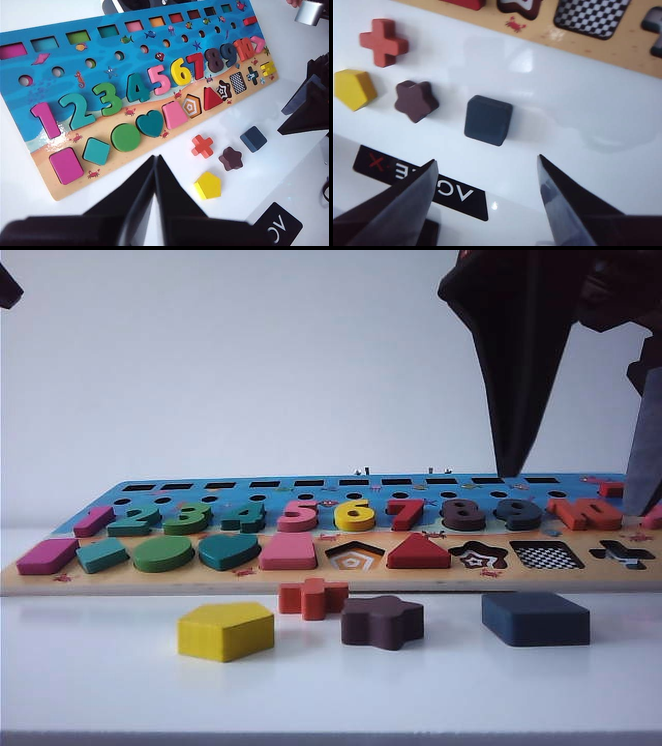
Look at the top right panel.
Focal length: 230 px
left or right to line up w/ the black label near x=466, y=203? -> Left.
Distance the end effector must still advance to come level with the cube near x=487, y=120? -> Around 4.3 cm.
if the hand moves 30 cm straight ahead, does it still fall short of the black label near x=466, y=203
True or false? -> False.
